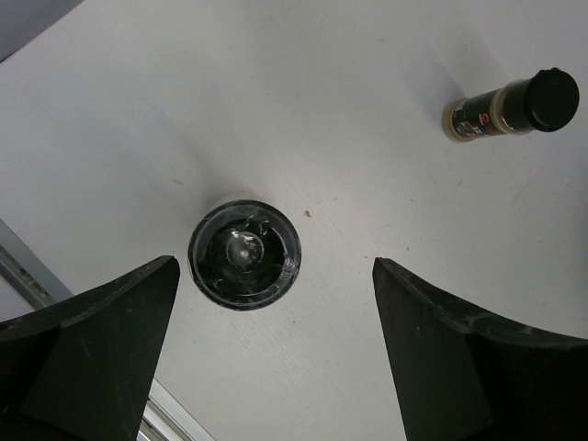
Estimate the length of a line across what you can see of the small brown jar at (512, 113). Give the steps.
Real size ≈ 3.6 cm
Edges: (503, 87), (520, 133)
Size in the image = √((520 - 503)² + (133 - 87)²) = 49 px
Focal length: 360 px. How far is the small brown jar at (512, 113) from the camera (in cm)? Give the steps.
Distance from the camera = focal length × real size / size in the image = 360 × 3.6 / 49 = 26.4 cm
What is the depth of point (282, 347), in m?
0.347
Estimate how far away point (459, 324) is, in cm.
7.9
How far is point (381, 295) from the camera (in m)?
0.138
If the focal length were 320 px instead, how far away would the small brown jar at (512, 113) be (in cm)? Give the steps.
Distance from the camera = focal length × real size / size in the image = 320 × 3.6 / 49 = 23.5 cm
